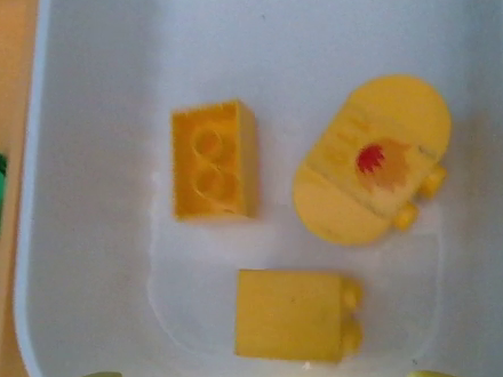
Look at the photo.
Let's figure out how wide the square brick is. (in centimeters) Approx. 3.6 cm
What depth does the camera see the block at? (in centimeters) Approx. 15.8 cm
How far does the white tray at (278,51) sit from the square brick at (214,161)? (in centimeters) Approx. 6.0 cm
